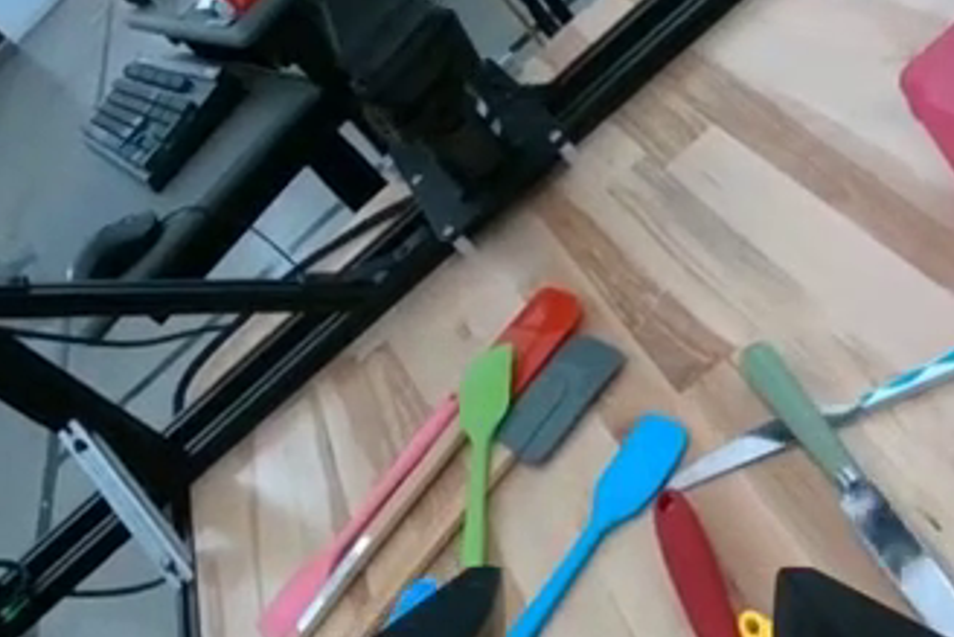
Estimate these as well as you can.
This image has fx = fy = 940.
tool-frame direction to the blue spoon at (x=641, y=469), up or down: down
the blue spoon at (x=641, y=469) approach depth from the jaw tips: 14.3 inches
